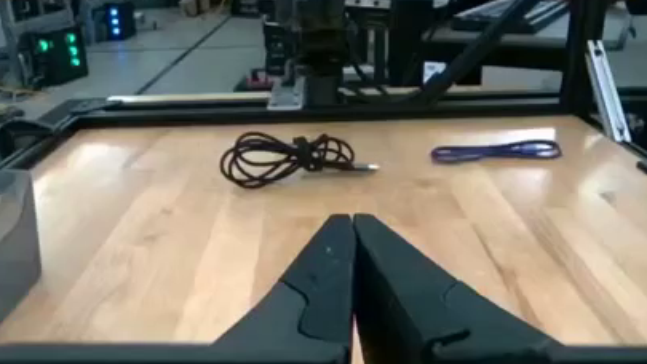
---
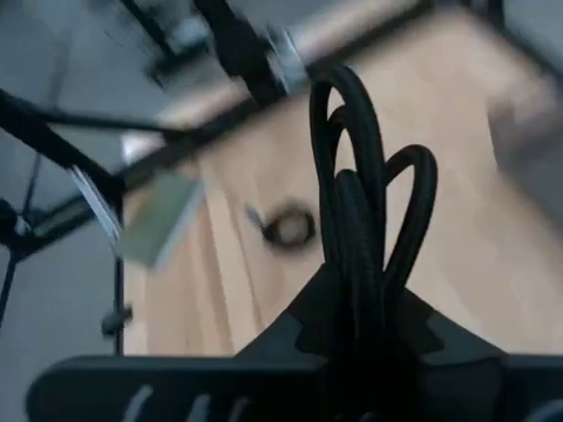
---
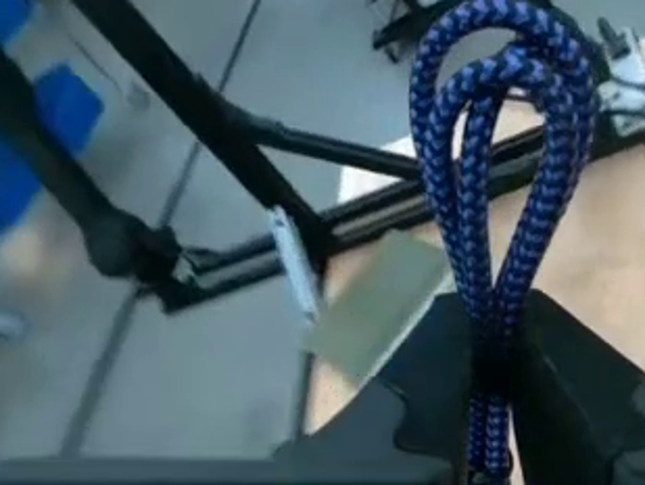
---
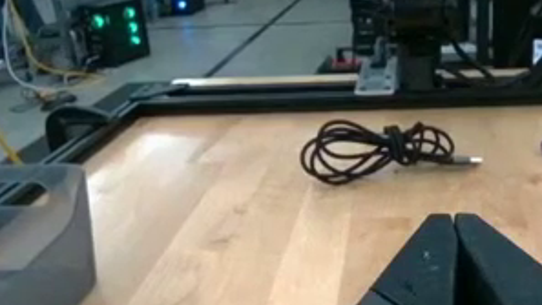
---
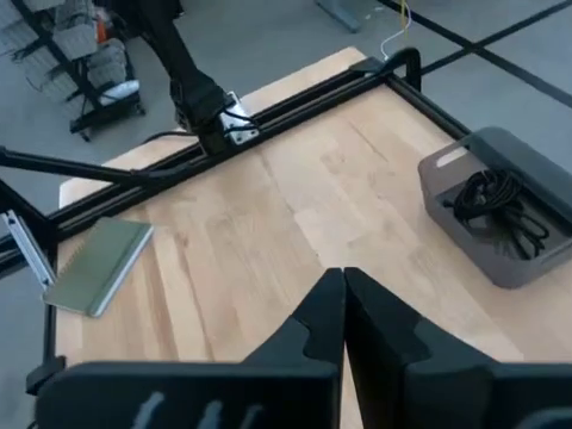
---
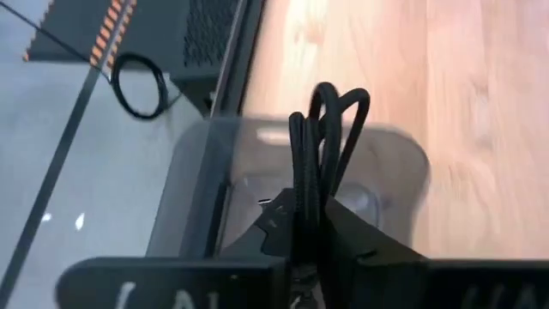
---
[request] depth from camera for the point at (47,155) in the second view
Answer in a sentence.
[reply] Its depth is about 665 mm.
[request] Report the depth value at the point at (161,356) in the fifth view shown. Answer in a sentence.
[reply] I'd estimate 539 mm.
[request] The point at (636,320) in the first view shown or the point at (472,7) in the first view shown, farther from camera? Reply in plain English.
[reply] The point at (472,7) in the first view shown, I'd say.
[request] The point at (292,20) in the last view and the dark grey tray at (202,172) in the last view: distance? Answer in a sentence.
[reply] The distance is about 178 mm.
